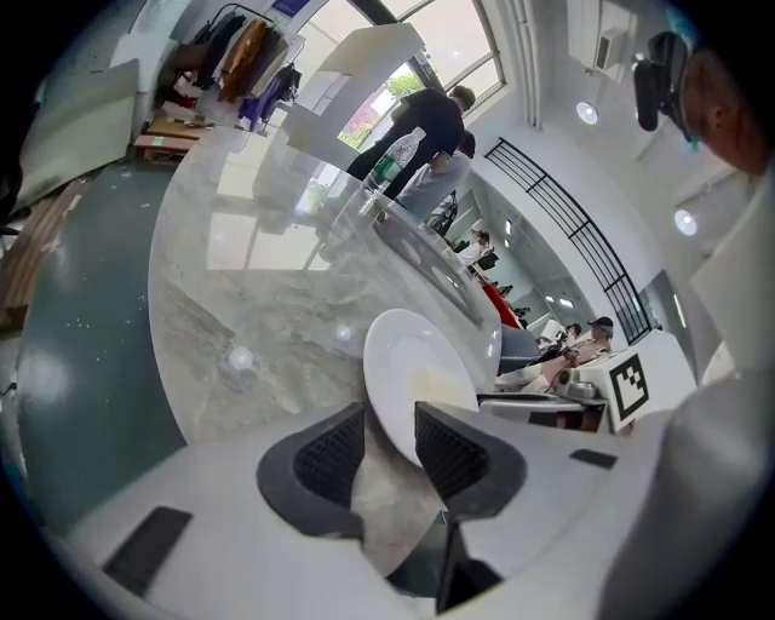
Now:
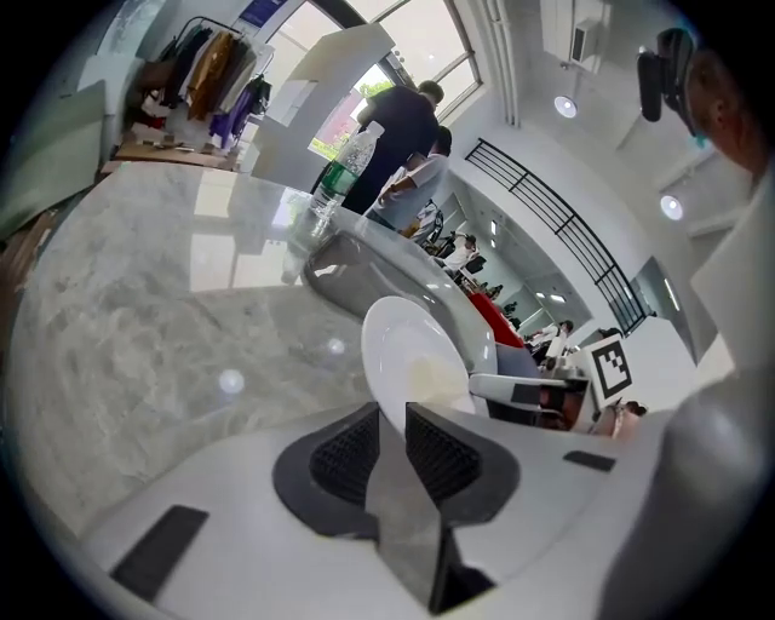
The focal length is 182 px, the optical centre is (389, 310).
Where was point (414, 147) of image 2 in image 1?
[442, 146]
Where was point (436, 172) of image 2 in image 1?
[455, 168]
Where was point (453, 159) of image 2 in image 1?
[475, 158]
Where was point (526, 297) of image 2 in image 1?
[535, 300]
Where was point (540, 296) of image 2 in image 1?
[549, 299]
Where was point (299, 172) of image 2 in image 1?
[330, 159]
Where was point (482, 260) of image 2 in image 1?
[495, 258]
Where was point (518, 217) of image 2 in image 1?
[534, 218]
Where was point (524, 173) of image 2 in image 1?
[542, 175]
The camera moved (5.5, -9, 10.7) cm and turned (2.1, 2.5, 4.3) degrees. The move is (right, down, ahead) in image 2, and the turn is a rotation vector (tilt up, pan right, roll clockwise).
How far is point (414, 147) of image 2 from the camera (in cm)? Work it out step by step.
Match in image 1: (442, 146)
Lens distortion: too large to triangulate
Depth by eye: about 86.9 cm
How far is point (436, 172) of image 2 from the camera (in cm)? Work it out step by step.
Match in image 1: (455, 168)
Lens distortion: too large to triangulate
Depth by eye: about 121.2 cm
